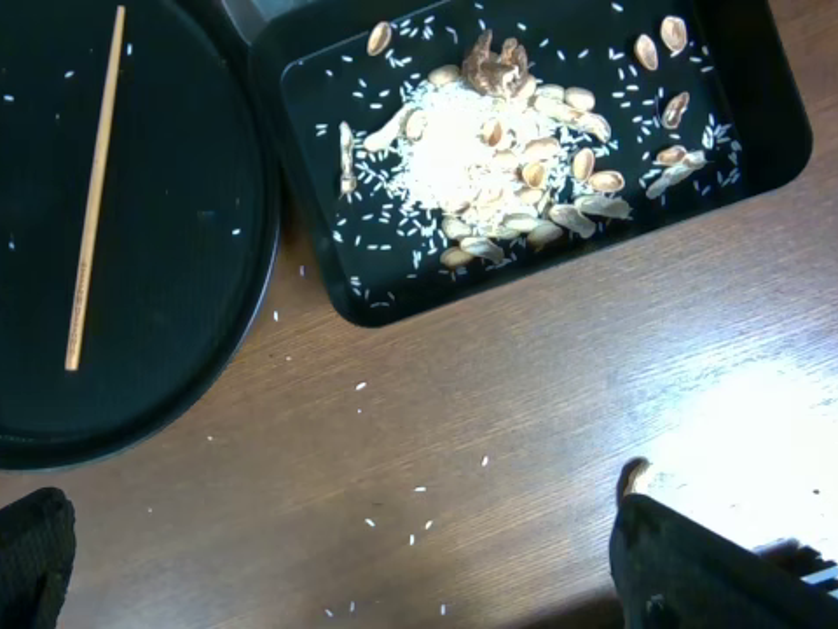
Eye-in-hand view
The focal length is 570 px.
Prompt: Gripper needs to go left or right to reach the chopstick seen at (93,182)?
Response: The answer is left.

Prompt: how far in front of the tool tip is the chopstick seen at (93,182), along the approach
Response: Something like 12.1in.

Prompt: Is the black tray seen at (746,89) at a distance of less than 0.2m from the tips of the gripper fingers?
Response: no

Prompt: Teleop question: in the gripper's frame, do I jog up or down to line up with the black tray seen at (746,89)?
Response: Go up.

